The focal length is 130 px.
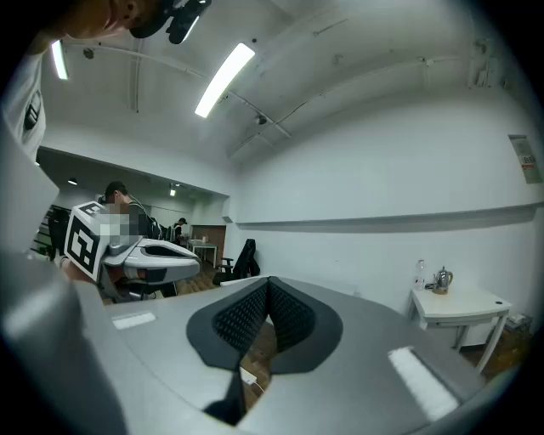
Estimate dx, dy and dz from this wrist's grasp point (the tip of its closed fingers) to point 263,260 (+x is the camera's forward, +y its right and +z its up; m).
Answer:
(2.032, -0.150, -0.716)

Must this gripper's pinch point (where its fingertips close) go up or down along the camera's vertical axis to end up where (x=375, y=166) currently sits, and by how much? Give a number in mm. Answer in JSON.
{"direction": "up", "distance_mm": 559}

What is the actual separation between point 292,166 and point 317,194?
642 mm

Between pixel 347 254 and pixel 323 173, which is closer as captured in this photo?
pixel 347 254

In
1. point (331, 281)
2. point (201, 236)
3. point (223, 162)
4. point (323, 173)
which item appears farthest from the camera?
point (201, 236)

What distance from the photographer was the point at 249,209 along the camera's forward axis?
2447 millimetres

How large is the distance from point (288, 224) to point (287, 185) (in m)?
0.58

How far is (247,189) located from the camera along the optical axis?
102.64 inches

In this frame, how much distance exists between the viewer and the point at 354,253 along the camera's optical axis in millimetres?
1220

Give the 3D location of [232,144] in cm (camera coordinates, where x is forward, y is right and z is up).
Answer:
(243.0, -85.2, 151.1)

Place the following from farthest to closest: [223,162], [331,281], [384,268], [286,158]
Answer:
1. [223,162]
2. [286,158]
3. [331,281]
4. [384,268]

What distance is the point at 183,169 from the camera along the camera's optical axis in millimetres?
2096

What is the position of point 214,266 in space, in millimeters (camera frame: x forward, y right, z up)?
(3391, -1689, -1465)

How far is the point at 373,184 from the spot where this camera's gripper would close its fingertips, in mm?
1451

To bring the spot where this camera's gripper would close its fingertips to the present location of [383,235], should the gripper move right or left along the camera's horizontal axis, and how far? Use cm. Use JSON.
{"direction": "right", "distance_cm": 111.3}

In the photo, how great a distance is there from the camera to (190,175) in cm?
220.7

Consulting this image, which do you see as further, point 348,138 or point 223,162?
point 223,162

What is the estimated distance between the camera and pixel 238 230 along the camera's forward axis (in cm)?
270.4

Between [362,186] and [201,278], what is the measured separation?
3.45m

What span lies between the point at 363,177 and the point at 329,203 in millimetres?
468

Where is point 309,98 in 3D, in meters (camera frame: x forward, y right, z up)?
(1.326, 0.490, 1.558)

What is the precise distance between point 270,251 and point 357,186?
5.093ft

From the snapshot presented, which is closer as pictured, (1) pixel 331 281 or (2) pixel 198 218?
(1) pixel 331 281

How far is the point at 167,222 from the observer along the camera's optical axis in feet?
15.61

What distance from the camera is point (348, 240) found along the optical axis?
4.236 ft

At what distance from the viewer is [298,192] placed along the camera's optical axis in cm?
171.6

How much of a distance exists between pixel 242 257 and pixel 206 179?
173.5 cm
